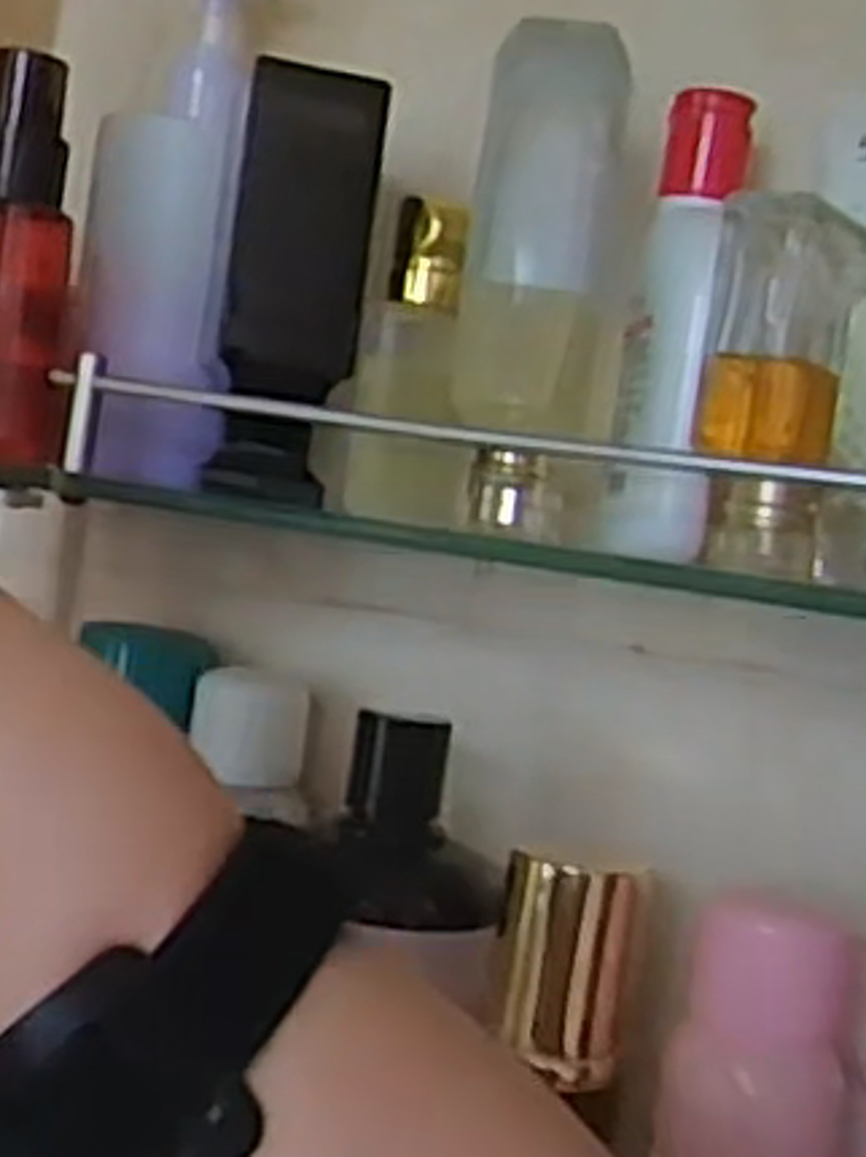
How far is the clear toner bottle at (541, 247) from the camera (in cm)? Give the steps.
Opposite edges: (573, 18), (497, 532)
Real span ≈ 13.4 cm
Apparent span = sqrt((573 - 497)^2 + (532 - 18)^2) = 520 px
Focal length ≈ 1640 px
Distance from the camera = focal length * real span / apparent span = 1640 * 13.4 / 520 = 42.3 cm
